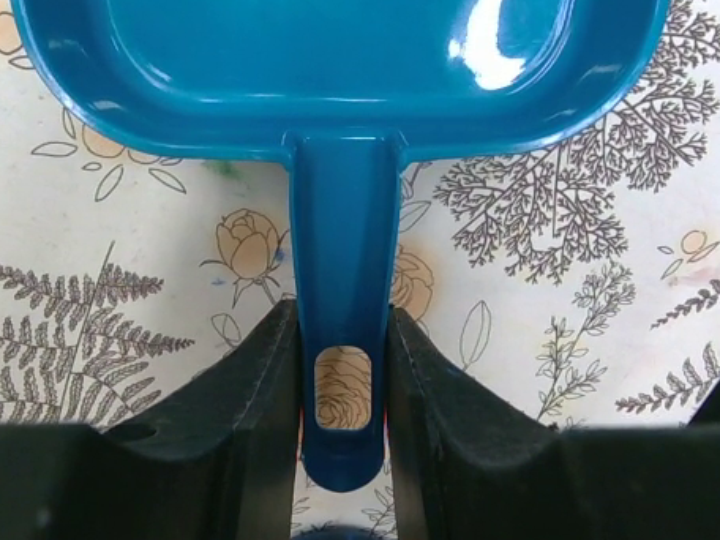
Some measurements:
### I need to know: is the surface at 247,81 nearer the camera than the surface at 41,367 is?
Yes

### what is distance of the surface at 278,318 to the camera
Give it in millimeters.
132

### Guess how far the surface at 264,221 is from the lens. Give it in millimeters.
159

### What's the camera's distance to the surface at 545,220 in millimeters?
169

